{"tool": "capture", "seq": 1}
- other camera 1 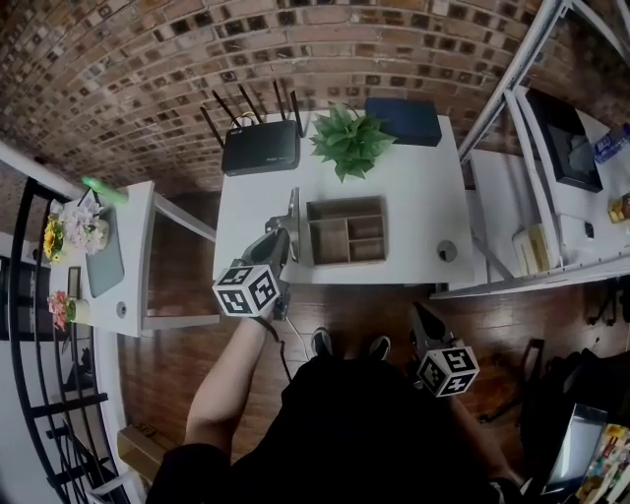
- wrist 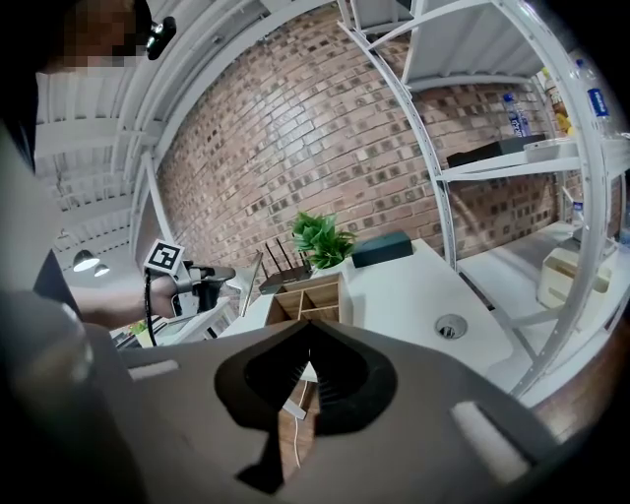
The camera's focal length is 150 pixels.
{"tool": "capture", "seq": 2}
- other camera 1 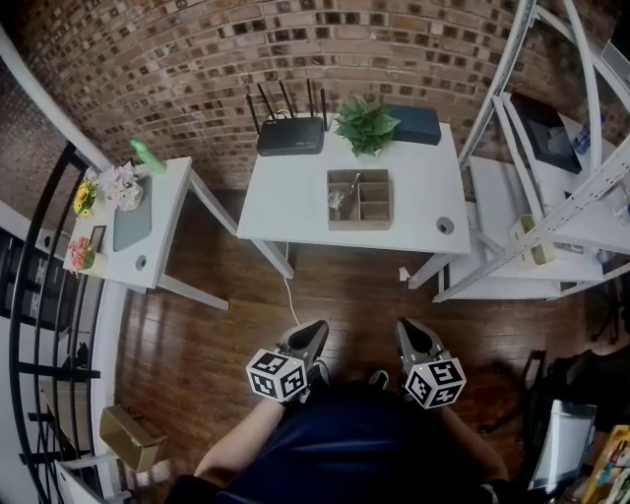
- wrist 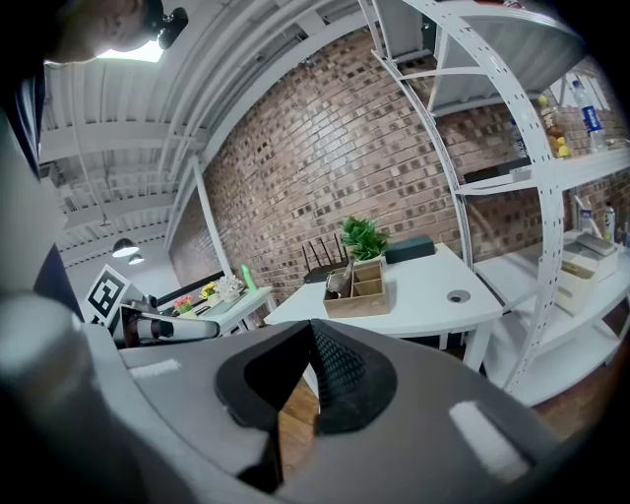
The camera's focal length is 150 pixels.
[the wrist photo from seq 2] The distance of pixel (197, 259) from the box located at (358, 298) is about 318 cm.
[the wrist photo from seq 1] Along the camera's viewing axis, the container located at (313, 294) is 36 cm out.
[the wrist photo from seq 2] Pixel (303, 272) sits 120 cm from the camera.
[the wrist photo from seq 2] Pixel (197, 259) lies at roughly 248 cm from the camera.
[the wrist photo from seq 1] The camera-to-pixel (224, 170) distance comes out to 84 cm.
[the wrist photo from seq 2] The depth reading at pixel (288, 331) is 9 cm.
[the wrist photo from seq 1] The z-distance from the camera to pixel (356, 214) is 68 cm.
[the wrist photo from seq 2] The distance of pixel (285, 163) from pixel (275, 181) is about 17 cm.
